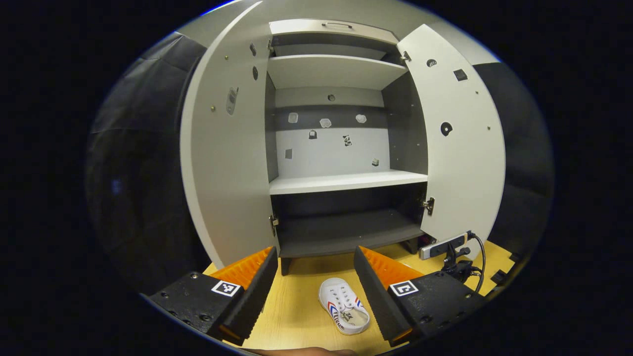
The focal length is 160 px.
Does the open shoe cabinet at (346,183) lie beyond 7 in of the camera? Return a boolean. true
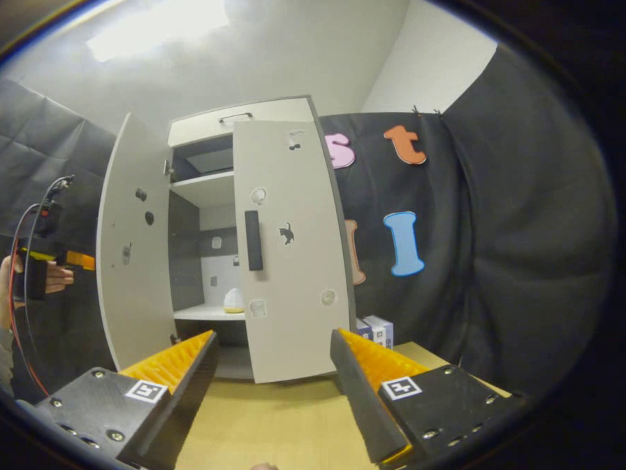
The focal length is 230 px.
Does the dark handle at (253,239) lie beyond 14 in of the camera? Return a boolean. true
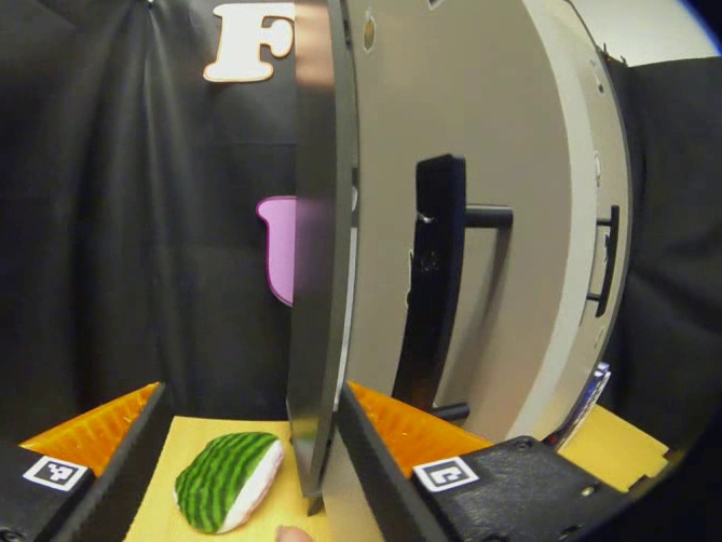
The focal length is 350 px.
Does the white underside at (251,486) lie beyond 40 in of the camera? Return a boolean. false
